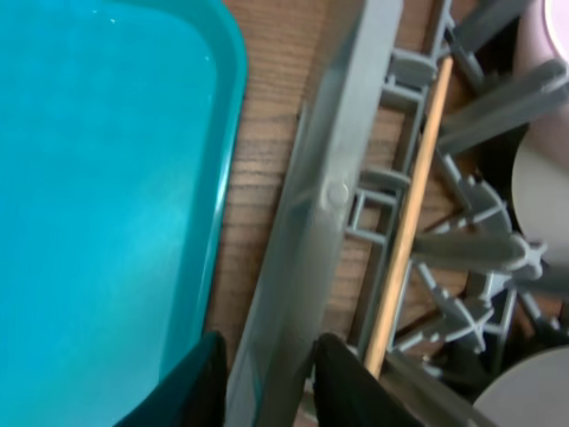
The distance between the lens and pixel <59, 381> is 175 mm.
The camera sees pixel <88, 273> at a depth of 181 mm.
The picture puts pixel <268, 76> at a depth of 197 mm.
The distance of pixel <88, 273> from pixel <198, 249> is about 56 mm.
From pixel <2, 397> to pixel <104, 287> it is 68 mm.
